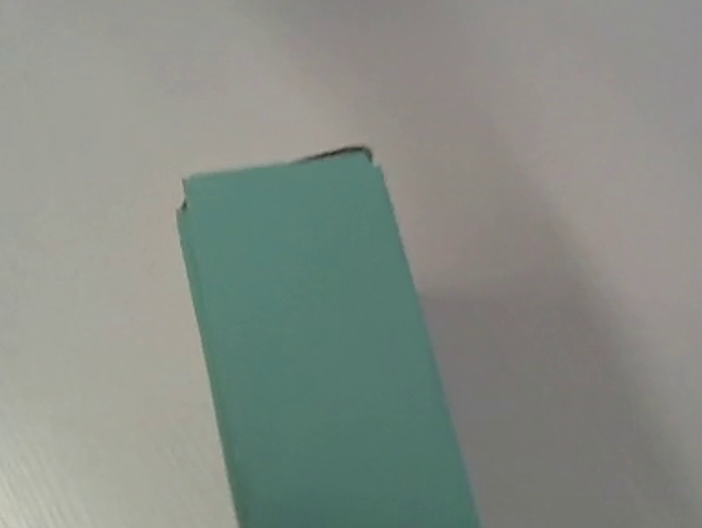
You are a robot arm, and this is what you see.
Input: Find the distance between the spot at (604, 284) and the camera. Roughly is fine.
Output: 24 cm
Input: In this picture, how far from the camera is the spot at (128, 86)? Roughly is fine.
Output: 29 cm
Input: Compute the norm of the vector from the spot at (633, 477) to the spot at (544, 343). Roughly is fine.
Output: 5 cm
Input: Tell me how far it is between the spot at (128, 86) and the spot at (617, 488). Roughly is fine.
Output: 23 cm
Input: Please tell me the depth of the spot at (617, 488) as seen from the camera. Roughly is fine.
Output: 22 cm
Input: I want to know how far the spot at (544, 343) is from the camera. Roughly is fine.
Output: 24 cm
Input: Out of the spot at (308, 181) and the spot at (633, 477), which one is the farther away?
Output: the spot at (633, 477)
